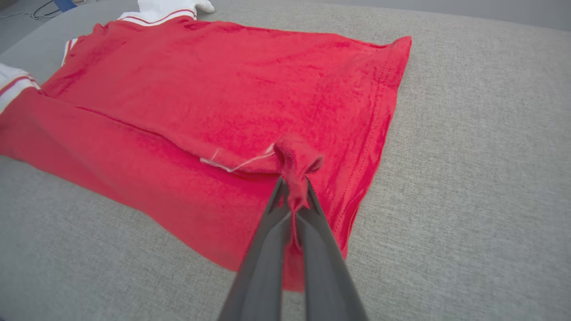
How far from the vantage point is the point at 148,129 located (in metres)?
0.20

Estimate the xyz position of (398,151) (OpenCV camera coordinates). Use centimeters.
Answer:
(9.0, -0.6, 17.0)

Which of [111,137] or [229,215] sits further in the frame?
[111,137]

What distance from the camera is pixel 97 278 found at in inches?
6.37

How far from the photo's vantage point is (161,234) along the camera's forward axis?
0.545 ft

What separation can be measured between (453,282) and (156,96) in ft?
0.97

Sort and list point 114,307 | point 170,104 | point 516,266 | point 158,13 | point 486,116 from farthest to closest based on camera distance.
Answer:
point 158,13 > point 170,104 > point 486,116 > point 114,307 > point 516,266

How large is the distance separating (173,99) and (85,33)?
281 mm

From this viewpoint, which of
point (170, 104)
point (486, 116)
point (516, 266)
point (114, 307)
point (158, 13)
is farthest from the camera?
point (158, 13)

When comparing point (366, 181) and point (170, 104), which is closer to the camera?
point (366, 181)

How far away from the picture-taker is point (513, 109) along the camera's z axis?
18.0 centimetres

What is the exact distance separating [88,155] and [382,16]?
1.191 ft

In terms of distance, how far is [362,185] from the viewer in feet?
0.52

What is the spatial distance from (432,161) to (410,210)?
0.04m

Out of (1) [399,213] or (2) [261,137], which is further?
(2) [261,137]

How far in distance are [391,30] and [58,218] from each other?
15.63 inches

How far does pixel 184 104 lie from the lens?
0.22 metres

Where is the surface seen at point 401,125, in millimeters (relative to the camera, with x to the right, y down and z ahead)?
(99, -29, 182)

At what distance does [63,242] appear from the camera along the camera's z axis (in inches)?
7.04

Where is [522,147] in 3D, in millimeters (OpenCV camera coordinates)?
(187, -10, 162)

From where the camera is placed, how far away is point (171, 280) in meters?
0.15

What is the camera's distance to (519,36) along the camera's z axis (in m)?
0.24

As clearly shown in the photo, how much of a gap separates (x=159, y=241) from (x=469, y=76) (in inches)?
12.20
